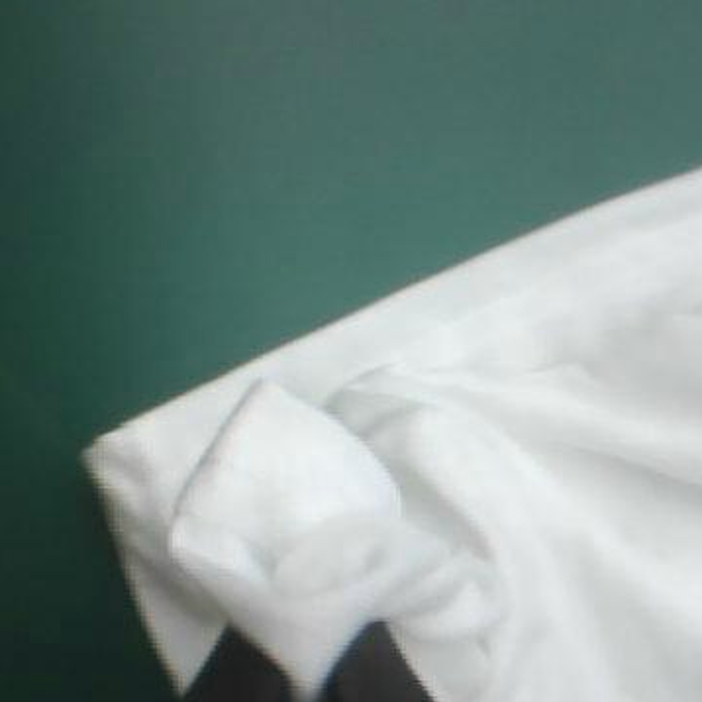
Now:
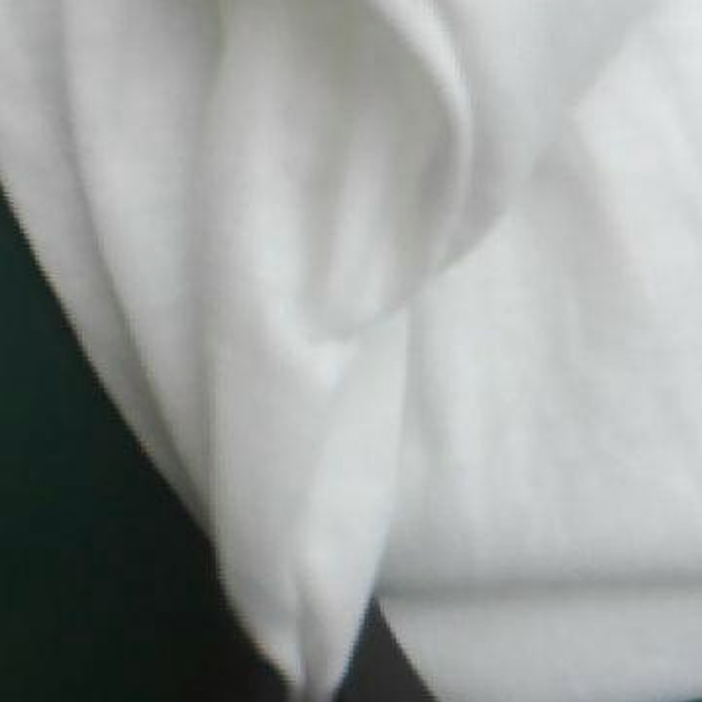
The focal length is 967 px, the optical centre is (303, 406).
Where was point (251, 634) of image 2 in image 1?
on the gripper
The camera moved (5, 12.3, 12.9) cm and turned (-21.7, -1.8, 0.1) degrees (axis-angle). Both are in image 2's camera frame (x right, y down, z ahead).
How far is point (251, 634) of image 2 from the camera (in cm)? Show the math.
Same point in image 1: it moves with the camera, so can't triangulate
Depth ≈ 10.2 cm
